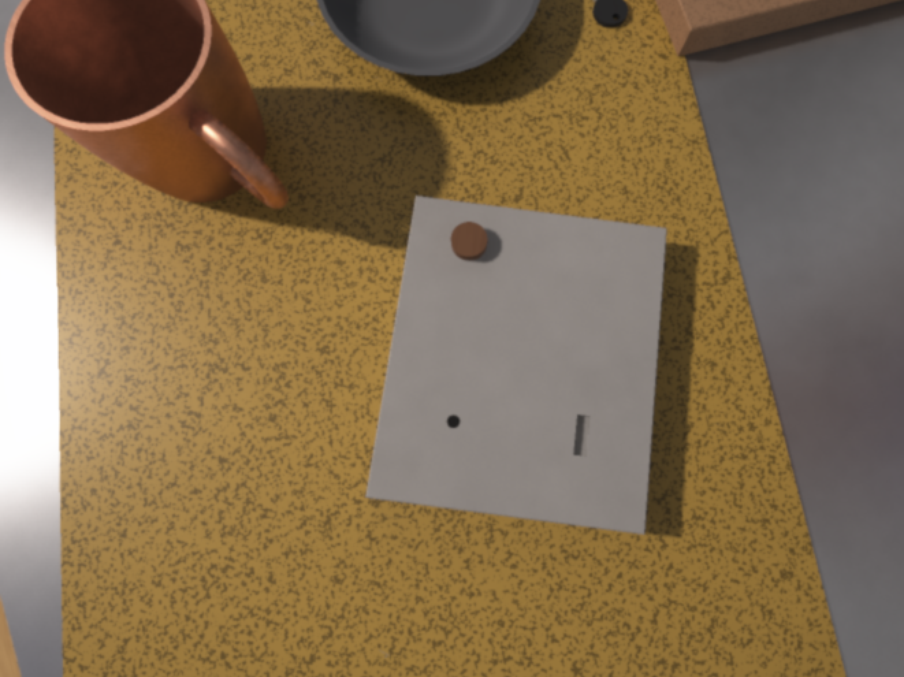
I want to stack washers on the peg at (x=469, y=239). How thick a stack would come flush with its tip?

7 millimeters.

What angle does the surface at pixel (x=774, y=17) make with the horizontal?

89 deg.

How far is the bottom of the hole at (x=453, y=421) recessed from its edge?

8 millimeters.

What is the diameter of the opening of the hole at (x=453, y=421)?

6 millimeters.

